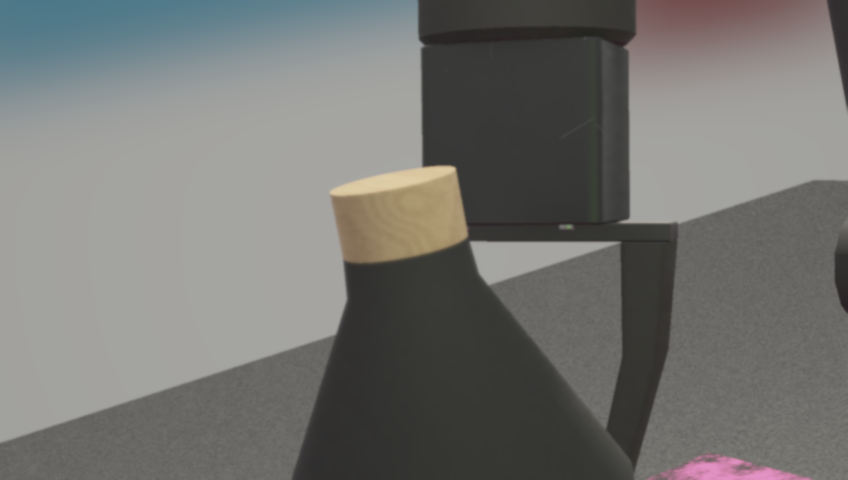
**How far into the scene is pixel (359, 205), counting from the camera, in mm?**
About 315 mm.

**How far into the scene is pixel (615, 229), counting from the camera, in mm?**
About 439 mm.

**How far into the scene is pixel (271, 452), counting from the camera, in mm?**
About 3887 mm.

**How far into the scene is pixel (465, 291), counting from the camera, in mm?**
About 320 mm.

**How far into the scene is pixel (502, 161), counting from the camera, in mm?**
About 432 mm.

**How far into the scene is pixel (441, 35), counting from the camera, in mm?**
About 433 mm.

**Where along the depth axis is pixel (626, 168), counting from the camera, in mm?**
About 459 mm.

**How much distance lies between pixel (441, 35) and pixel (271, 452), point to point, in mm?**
About 3541 mm.

